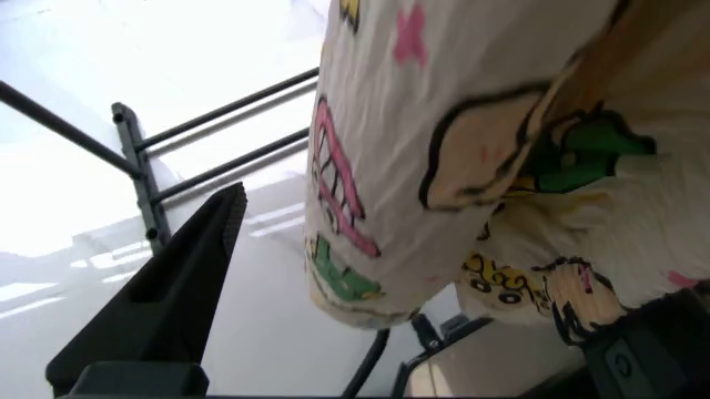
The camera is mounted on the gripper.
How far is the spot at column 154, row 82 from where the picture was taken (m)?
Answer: about 0.907 metres
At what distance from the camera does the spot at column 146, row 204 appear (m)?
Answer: about 0.763 metres
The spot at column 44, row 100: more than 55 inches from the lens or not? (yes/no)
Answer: no
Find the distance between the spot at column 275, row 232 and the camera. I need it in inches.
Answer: about 30.4 inches
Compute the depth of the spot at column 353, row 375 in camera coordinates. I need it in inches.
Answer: about 26.5 inches
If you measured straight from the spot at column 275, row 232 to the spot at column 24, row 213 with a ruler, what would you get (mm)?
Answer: about 567 millimetres
